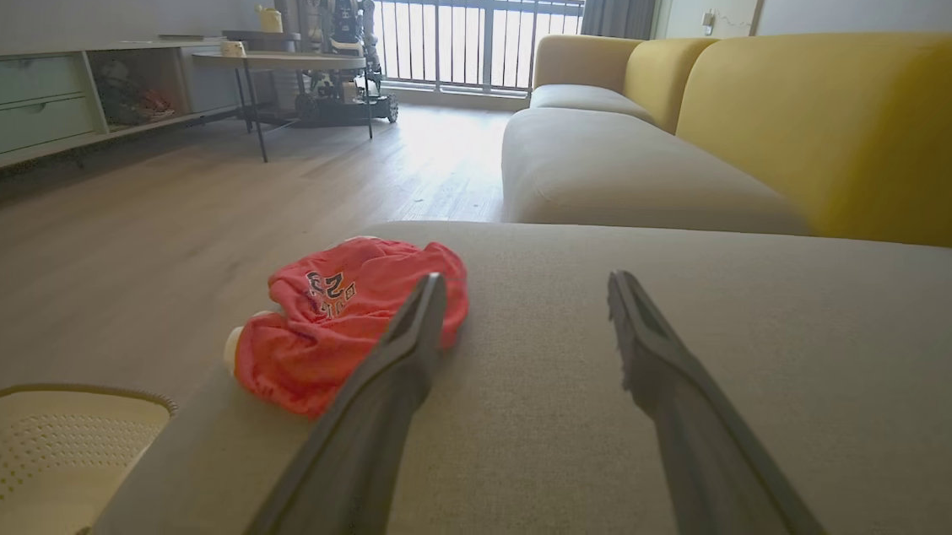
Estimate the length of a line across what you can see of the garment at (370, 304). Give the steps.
Real size ≈ 17.7 cm
Endpoints: (235, 375), (459, 258)
Apparent size = √((459 − 235)² + (375 − 258)²) = 253 px
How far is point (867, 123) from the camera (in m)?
0.725
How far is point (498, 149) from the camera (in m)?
2.502
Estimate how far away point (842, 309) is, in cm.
38.2
